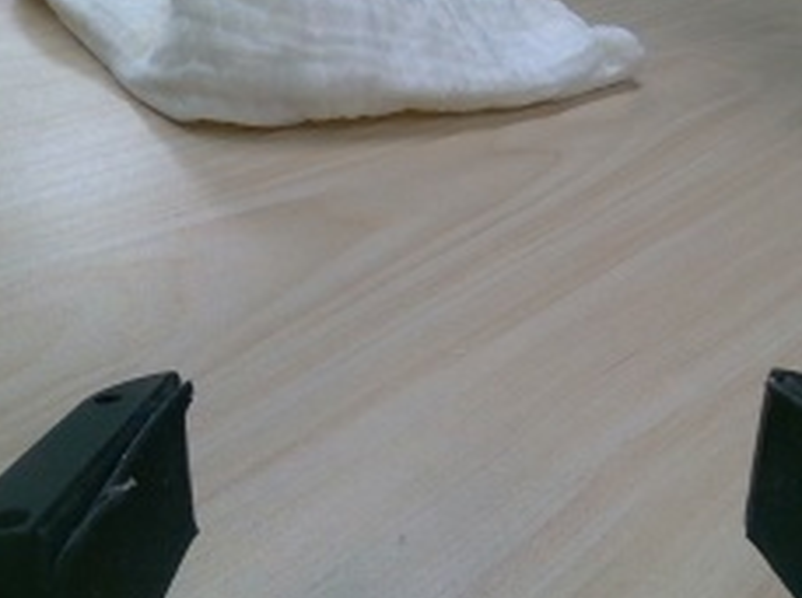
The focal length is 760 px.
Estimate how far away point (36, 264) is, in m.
0.18
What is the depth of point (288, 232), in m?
0.20
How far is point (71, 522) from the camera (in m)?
0.07
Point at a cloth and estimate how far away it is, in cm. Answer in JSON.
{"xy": [327, 26], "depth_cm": 22.3}
